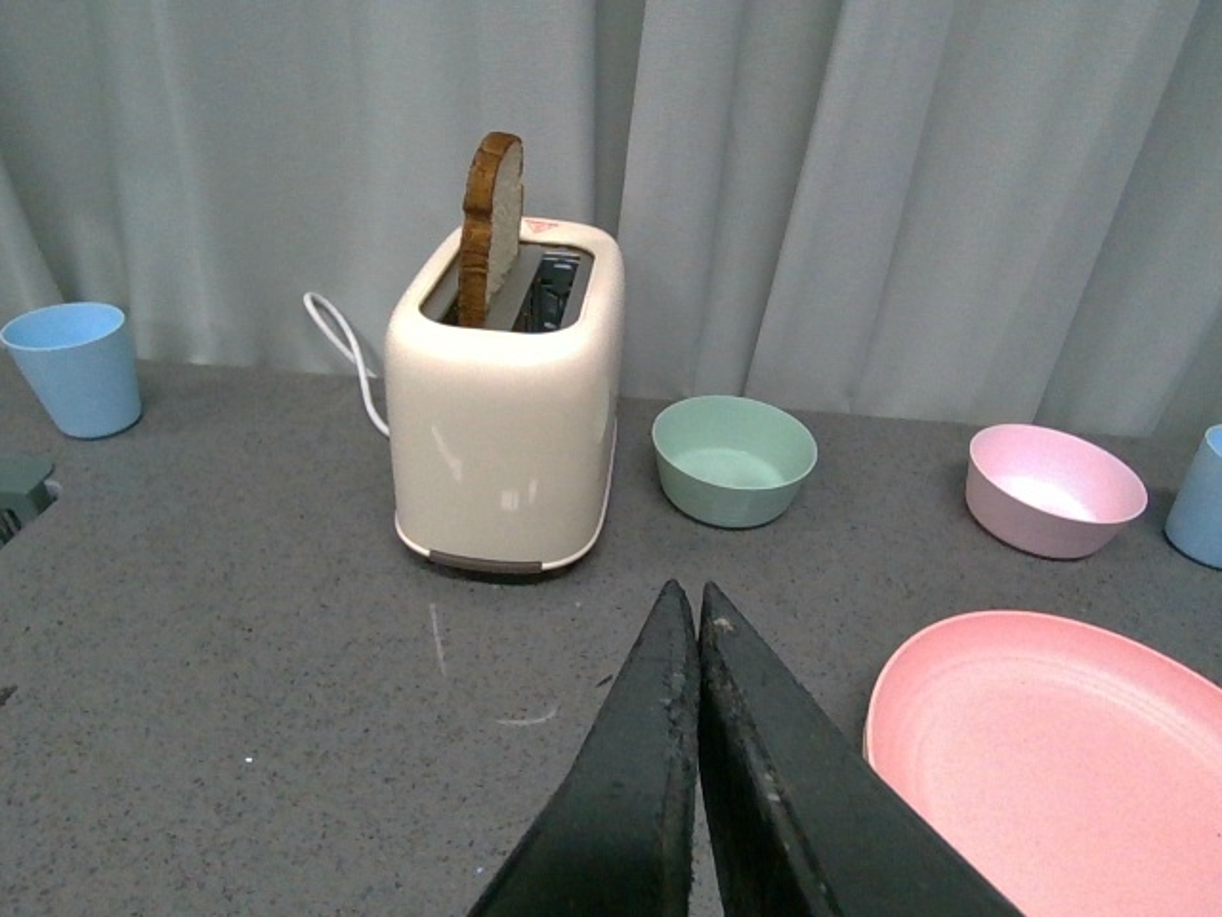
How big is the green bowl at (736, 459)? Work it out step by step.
Physical size ≈ 11.6 cm
Edges: (657, 462), (814, 462)
Size in the image = 814 − 657 = 157 px
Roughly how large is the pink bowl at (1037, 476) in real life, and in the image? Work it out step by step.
Physical size ≈ 11.2 cm
Edges: (969, 467), (1128, 520)
Size in the image = √((1128 − 969)² + (520 − 467)²) = 168 px
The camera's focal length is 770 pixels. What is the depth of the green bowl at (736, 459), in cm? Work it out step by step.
Distance = focal length × physical size / size in the image = 770 × 11.6 / 157 = 56.9 cm
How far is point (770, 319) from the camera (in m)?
0.622
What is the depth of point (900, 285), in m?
0.617
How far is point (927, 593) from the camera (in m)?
0.498
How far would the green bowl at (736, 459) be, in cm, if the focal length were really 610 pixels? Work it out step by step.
Distance = focal length × physical size / size in the image = 610 × 11.6 / 157 = 45.1 cm
